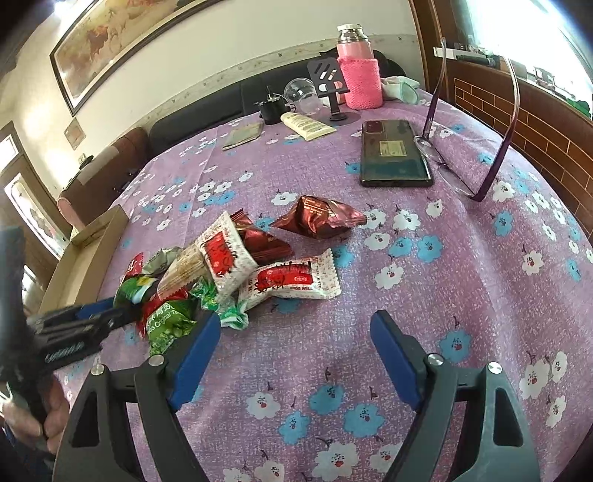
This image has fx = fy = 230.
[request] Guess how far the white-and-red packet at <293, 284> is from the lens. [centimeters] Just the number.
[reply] 14.5
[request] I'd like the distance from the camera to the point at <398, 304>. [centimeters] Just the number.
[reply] 12.9
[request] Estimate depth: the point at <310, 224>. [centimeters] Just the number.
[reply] 15.8
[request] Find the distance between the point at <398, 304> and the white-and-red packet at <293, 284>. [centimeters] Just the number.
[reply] 6.9
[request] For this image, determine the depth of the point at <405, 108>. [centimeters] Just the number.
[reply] 32.2
